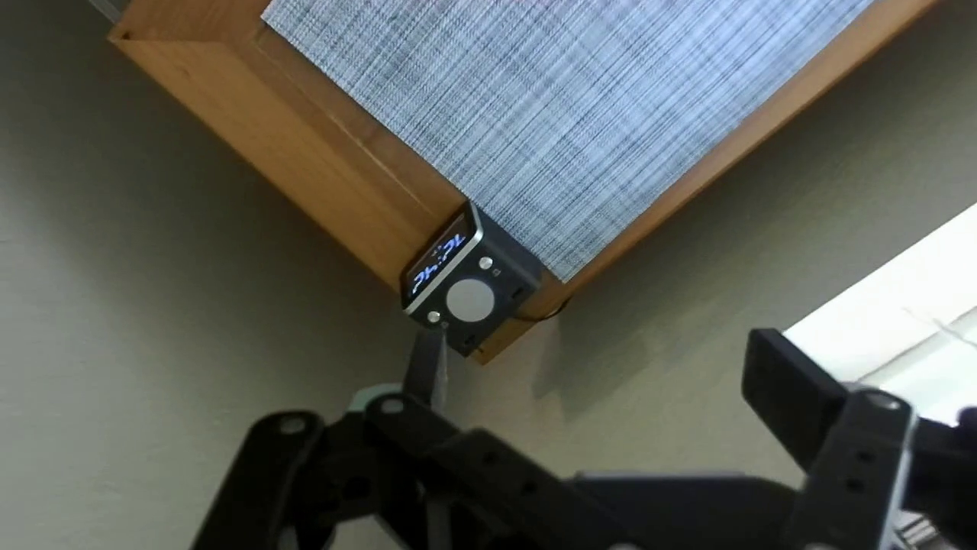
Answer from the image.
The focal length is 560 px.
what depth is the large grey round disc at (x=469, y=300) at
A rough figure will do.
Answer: 45 centimeters.
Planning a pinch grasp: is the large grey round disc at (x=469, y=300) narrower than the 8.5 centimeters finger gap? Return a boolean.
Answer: True
